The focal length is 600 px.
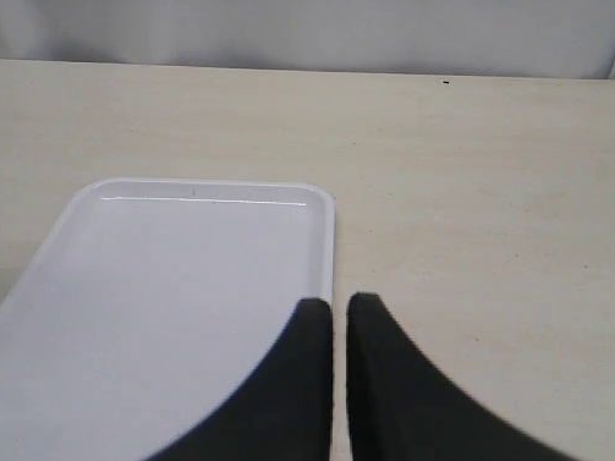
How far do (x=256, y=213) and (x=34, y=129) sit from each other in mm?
248

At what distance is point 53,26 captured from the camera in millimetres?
702

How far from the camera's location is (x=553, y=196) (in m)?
0.48

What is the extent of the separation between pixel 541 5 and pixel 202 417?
1.736 ft

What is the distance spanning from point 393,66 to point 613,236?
331 mm

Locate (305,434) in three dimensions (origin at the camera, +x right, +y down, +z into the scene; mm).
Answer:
(0, 23, 69)

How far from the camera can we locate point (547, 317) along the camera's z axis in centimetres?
37.3

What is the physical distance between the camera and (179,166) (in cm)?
51.0

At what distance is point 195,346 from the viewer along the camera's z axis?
356 millimetres

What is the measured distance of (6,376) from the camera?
0.34 metres

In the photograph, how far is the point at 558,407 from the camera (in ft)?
1.06

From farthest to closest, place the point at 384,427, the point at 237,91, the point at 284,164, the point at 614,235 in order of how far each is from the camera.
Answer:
the point at 237,91 → the point at 284,164 → the point at 614,235 → the point at 384,427

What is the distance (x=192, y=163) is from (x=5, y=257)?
0.538 ft

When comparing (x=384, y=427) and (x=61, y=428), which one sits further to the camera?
(x=61, y=428)

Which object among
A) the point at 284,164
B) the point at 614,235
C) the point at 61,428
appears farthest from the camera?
the point at 284,164

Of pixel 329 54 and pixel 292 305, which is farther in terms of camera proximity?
pixel 329 54

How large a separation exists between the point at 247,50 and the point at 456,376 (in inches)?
18.76

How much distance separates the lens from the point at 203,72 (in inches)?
26.36

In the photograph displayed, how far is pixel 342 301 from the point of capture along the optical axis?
38.3 centimetres

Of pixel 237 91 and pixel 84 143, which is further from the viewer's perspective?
pixel 237 91

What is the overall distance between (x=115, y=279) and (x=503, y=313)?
0.25 metres

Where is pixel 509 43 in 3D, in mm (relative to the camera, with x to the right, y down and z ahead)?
(218, -202, 642)

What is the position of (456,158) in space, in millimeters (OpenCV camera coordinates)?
(130, -63, 521)
